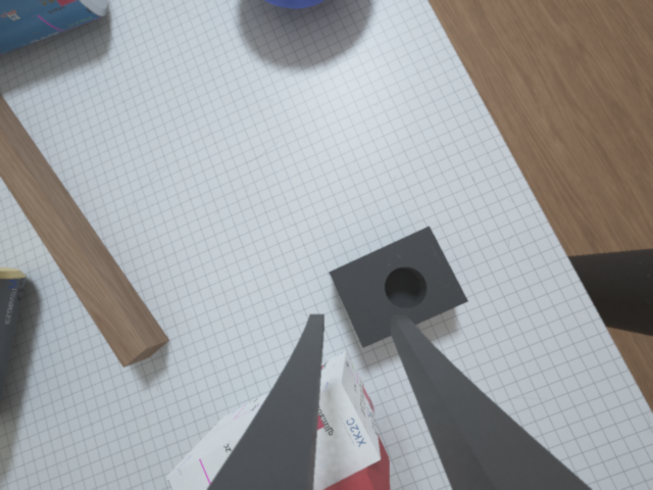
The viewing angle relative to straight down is 9°.
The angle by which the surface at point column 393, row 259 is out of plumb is 90°.
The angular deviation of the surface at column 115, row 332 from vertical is 90°.
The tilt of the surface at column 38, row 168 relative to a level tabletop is 90°.
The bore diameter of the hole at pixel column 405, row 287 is 2.6 centimetres.
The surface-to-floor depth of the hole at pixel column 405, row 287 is 2.1 centimetres.
